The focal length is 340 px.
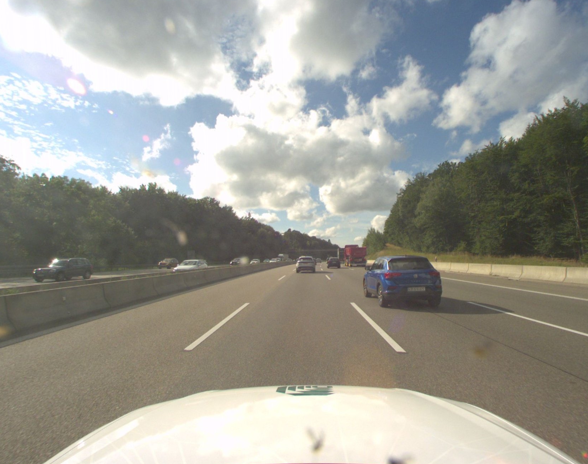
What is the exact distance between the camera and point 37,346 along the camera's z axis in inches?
240

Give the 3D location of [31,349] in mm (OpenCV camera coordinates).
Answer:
(-4548, 2026, 5955)

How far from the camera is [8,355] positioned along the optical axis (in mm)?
5564

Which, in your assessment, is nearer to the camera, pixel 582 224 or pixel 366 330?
pixel 366 330

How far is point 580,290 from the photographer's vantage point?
13.5 metres

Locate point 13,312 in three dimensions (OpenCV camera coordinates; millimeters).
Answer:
(-6139, 1775, 7590)

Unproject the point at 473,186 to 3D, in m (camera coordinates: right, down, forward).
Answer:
(34.47, -8.46, 65.99)

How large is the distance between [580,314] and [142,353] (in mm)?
9821

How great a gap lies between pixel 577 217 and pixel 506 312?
166ft

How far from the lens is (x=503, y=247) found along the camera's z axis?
184 feet

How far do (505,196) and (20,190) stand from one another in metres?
72.5

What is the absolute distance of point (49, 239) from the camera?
4533 centimetres

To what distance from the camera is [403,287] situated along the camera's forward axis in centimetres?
852

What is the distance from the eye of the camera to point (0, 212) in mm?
42025

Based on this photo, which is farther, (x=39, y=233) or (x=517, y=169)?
(x=517, y=169)

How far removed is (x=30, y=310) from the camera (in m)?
8.02

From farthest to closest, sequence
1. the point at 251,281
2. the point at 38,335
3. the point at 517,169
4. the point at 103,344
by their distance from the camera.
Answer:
the point at 517,169
the point at 251,281
the point at 38,335
the point at 103,344

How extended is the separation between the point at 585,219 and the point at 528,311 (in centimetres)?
4892

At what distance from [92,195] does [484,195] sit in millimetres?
69079

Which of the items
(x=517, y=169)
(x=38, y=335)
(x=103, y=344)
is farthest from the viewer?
(x=517, y=169)

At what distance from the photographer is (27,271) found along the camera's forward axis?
34.2 metres

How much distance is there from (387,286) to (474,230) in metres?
68.2

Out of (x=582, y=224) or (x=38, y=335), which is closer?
(x=38, y=335)
